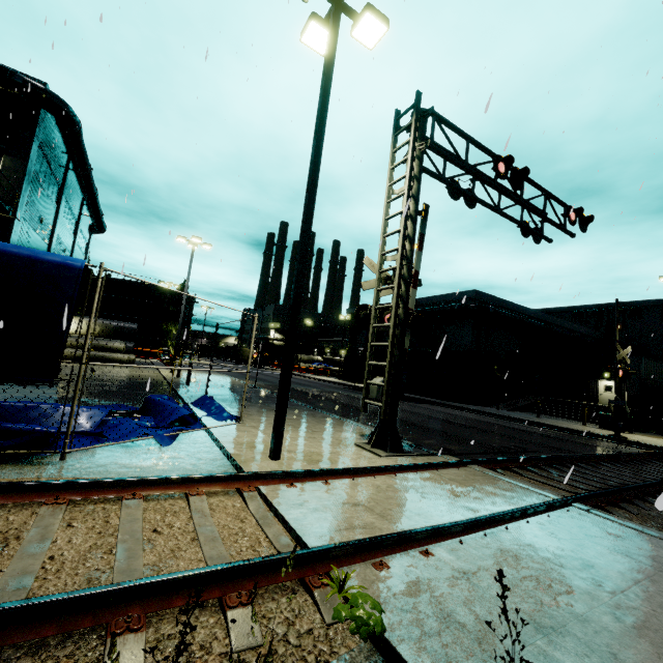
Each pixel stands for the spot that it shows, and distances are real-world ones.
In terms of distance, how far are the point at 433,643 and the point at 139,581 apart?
2.14 m

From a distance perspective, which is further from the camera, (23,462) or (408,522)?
(23,462)

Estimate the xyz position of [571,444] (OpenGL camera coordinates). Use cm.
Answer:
(1074, -508, -1485)

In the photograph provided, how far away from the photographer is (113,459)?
5617 mm

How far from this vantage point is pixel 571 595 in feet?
10.4

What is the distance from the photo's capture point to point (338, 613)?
2457 millimetres

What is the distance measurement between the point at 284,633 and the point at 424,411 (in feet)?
66.1

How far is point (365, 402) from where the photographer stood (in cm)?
820

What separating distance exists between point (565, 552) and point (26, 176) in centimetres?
2552

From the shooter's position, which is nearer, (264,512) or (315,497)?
(264,512)

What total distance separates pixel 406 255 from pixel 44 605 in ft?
25.9

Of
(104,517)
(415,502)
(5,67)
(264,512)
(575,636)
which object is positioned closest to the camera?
(575,636)

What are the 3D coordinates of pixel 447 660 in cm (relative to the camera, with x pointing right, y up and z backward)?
(78, -223, -224)

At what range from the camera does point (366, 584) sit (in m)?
2.93

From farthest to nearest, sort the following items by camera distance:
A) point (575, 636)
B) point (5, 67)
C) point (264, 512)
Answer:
point (5, 67)
point (264, 512)
point (575, 636)

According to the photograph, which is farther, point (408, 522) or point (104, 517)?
point (408, 522)

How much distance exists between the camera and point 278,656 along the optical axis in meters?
2.24

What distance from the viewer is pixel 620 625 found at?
2.82 meters

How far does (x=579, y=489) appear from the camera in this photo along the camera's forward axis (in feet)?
24.3

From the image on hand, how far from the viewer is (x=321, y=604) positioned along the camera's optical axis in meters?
2.69

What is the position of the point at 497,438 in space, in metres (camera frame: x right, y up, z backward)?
(7.01, -4.52, -13.97)

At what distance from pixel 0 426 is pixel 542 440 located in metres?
18.0

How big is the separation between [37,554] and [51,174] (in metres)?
28.2
